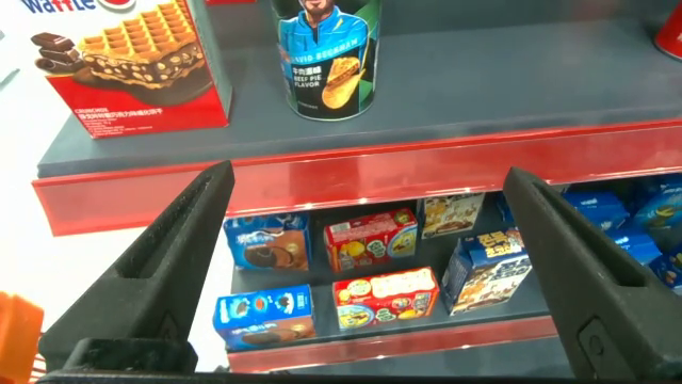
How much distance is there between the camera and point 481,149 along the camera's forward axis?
229 mm

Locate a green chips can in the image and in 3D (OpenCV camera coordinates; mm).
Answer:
(327, 59), at (-7, -80, 202)

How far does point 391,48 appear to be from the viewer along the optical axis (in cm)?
29.6

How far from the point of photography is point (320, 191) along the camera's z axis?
22.9cm

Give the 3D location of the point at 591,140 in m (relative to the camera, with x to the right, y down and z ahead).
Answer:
(0.169, -0.038, 0.232)

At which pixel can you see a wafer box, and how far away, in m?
(134,64), 0.196 m

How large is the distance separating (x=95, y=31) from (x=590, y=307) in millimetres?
239

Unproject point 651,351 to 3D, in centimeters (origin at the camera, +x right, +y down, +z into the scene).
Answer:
(5.9, 2.9, 6.5)

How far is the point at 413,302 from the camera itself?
0.489 metres

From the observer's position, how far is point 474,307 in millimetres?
526

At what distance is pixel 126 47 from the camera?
187 millimetres

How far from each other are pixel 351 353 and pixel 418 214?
24.2cm

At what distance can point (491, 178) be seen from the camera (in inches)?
9.45

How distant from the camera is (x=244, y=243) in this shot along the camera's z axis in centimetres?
54.5

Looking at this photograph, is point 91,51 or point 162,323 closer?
point 162,323

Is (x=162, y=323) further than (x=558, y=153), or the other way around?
(x=558, y=153)

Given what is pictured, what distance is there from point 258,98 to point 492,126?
0.164 metres

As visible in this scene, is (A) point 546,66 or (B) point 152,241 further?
(A) point 546,66

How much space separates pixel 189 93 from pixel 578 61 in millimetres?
296
